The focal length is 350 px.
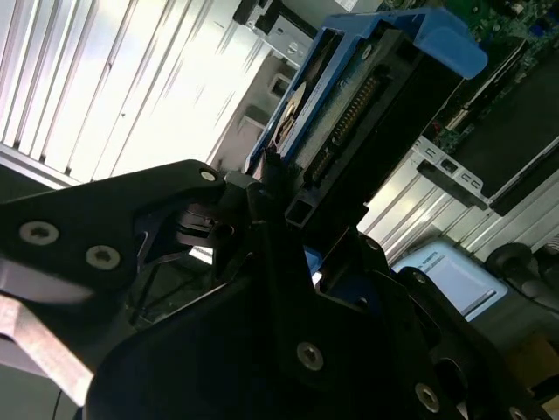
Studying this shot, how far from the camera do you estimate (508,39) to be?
0.41 m

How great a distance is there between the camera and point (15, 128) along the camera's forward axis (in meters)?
0.52

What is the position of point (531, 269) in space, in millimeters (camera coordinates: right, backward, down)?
(475, -641, 113)

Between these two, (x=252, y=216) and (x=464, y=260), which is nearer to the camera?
(x=252, y=216)

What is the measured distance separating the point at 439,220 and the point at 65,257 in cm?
63.1

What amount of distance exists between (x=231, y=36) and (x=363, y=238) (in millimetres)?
419

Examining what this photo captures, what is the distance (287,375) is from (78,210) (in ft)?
0.18

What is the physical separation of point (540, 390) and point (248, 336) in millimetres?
2432

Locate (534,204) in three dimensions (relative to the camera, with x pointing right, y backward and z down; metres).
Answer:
(0.443, -0.592, -0.007)

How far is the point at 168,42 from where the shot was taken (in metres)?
0.46

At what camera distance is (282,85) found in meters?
0.46

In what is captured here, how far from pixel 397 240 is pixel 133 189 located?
0.60m

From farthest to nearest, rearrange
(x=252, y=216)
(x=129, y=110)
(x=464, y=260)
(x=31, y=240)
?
(x=464, y=260)
(x=129, y=110)
(x=252, y=216)
(x=31, y=240)

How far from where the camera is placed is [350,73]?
127mm

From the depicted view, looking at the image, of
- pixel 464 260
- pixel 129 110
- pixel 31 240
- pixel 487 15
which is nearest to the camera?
pixel 31 240

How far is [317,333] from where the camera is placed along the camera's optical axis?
0.233ft

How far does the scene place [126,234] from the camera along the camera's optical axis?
7.6 cm

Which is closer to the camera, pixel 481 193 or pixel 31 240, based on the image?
pixel 31 240

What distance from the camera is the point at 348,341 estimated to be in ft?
0.26

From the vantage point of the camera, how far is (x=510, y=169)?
38.7 centimetres

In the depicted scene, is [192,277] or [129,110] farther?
[192,277]

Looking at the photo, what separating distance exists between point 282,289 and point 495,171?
42.4cm

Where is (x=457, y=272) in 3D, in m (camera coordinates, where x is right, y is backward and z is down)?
(0.324, -0.623, 0.116)
